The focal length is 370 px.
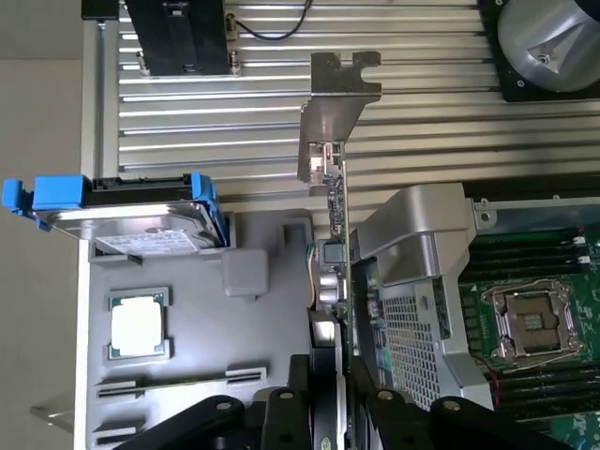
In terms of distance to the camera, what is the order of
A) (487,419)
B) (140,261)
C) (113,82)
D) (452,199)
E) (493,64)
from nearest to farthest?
(487,419)
(452,199)
(140,261)
(113,82)
(493,64)

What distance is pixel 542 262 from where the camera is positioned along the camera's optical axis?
38.3cm

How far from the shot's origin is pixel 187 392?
13.20 inches

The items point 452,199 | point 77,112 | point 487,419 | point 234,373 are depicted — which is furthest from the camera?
point 77,112

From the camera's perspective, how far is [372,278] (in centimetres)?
34.8

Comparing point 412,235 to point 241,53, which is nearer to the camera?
point 412,235

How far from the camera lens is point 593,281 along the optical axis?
15.21 inches

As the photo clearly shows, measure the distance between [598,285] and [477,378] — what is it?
0.283 m

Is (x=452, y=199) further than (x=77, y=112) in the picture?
No

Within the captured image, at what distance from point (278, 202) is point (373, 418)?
0.309 meters

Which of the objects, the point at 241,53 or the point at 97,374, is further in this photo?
the point at 241,53

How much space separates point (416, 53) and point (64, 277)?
4.002ft

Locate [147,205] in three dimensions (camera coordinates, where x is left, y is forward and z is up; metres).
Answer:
(0.091, 0.221, 0.014)

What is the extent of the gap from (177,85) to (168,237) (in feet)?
0.687

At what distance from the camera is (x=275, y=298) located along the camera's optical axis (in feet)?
1.193

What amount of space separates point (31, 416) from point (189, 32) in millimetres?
1269

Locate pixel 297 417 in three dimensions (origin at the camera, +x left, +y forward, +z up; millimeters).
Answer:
(0, 93, -48)

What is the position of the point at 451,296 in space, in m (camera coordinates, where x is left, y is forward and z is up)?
(-0.095, 0.228, -0.042)

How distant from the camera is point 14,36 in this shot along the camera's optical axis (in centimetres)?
113.4

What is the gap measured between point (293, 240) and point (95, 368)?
0.217 metres

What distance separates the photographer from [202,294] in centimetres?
35.7

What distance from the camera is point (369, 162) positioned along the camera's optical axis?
1.358 feet

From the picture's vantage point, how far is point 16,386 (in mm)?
1107
